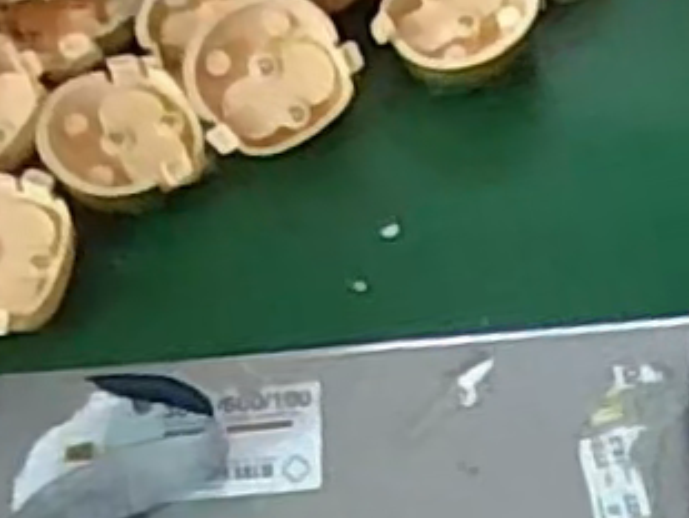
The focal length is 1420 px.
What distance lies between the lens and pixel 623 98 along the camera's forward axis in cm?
44.7

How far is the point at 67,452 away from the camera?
383mm

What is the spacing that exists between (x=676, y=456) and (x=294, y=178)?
6.09 inches

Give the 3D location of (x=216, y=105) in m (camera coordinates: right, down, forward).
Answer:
(-0.039, -0.047, 0.444)

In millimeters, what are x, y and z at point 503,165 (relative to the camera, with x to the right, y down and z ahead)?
(50, -29, 442)

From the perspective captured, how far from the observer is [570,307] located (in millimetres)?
403

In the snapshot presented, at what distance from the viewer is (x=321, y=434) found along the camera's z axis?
1.233 feet

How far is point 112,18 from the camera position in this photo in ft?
1.513

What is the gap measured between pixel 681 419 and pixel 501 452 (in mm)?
48

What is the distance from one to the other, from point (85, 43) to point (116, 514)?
6.32 inches

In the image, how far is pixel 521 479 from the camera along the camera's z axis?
360mm

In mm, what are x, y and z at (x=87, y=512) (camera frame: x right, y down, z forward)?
(-63, 63, 363)

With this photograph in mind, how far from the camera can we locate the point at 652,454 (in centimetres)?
35.9

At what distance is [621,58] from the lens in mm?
463

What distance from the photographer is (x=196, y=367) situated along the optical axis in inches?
15.24

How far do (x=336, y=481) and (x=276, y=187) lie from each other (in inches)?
4.44

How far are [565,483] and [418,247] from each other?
101 millimetres
